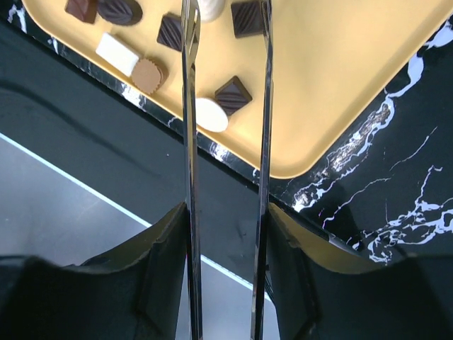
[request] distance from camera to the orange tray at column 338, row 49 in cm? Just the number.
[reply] 22.9
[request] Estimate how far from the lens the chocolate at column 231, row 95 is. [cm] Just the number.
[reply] 24.6
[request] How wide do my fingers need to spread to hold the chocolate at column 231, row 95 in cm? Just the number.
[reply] 2.7
